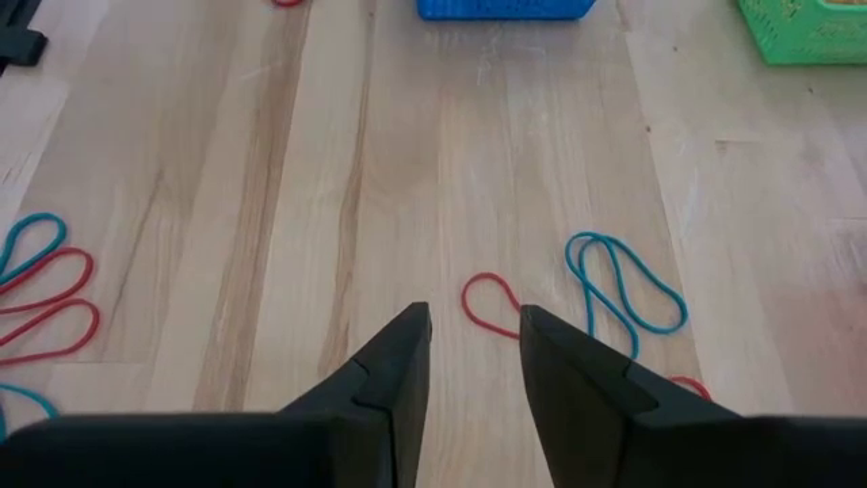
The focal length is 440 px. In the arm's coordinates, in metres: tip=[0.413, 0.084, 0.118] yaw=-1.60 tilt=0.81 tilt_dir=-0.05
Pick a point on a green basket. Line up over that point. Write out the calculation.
Green basket: pixel (808, 31)
Going straight down, the gripper lands at: (451, 390)
Error right in the picture ≈ 0.240 m
Error up in the picture ≈ 0.226 m
Picture right, in the arm's axes = (cos(yaw), sin(yaw)) = (cos(-1.60), sin(-1.60)) = (-0.029, -1.000)
Picture up, in the arm's axes = (-sin(yaw), cos(yaw)) = (1.000, -0.029)
Move = error right * picture right + error up * picture up = 0.240 * (-0.029, -1.000) + 0.226 * (1.000, -0.029) = (0.219, -0.247) m
New position = tip + move = (0.413, 0.084) + (0.219, -0.247) = (0.632, -0.163) m
Distance to move = sqrt(0.219^2 + (-0.247)^2) = 0.330 m
Lined up to begin with (within 0.02 m)? 0.330 >= 0.02, so no
